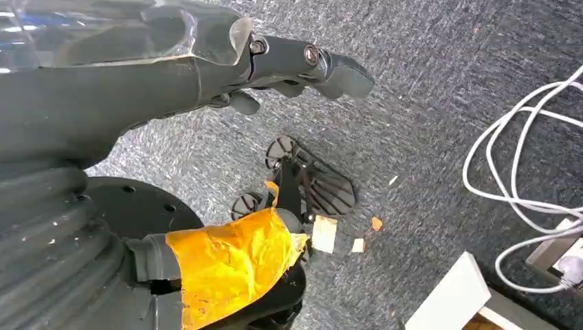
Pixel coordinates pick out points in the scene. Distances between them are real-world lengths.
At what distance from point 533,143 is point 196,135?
827 mm

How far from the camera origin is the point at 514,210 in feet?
1.980

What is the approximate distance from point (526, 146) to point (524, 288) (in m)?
0.290

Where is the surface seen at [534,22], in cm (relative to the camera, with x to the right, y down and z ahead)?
(45.5, -27.5, 55.5)

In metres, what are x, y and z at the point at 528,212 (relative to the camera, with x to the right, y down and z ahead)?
(0.474, 0.093, 0.594)

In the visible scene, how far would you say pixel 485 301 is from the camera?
0.498 meters

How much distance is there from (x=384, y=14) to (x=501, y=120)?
33.3cm

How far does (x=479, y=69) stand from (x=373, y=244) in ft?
1.472

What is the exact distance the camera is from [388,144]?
2.218 feet

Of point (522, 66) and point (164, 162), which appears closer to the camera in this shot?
point (522, 66)

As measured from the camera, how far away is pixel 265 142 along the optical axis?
79.6 cm

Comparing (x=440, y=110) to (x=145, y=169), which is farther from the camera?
(x=145, y=169)

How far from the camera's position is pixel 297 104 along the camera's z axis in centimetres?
74.6

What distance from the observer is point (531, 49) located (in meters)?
0.561

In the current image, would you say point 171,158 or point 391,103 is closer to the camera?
point 391,103

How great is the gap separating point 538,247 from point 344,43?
60.0 centimetres

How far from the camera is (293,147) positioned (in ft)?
2.465

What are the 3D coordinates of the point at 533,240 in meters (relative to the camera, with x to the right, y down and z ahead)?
(0.487, 0.152, 0.595)

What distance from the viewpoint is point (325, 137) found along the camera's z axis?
730 millimetres

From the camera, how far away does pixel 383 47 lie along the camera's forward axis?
65.5 centimetres

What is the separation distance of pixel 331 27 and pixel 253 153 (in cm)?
37.5
